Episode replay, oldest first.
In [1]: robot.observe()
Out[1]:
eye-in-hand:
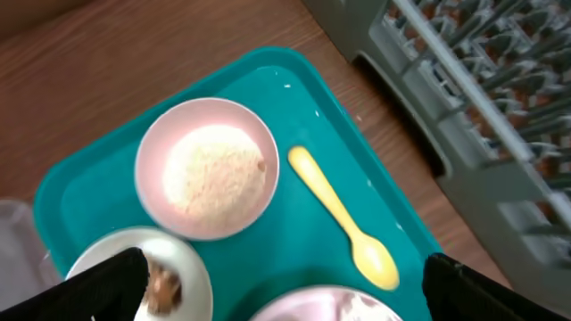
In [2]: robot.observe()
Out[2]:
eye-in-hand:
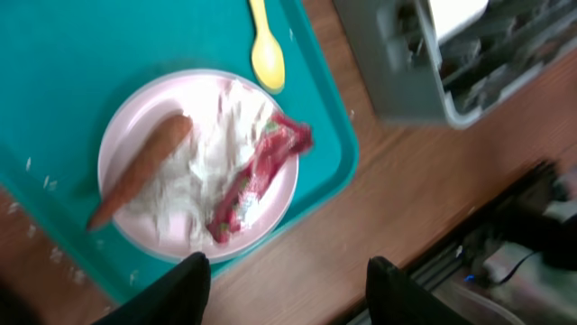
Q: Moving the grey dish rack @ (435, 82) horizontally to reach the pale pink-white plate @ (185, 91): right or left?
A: left
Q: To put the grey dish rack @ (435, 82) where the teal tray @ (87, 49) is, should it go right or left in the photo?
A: left
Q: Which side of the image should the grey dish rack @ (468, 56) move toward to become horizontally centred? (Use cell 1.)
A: left
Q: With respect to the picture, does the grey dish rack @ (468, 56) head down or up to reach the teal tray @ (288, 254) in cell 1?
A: down
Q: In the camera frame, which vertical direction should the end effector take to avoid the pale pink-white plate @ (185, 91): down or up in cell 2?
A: down
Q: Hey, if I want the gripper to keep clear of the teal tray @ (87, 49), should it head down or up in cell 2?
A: down
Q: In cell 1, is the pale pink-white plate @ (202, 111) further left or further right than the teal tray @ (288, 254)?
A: left
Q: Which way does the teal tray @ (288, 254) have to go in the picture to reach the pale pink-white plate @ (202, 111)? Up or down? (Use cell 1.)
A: up
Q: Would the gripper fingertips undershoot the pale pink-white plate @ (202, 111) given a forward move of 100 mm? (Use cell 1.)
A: yes
